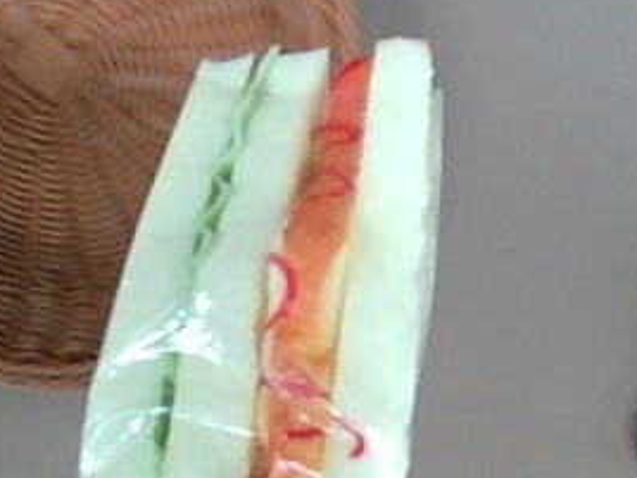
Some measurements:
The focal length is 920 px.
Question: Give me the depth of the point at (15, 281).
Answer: 18.7 inches

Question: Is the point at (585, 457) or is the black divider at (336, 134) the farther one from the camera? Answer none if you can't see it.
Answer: none

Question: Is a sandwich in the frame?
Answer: yes

